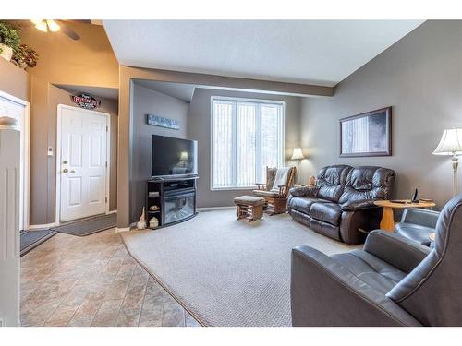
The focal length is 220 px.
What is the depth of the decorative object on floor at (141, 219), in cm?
348.8
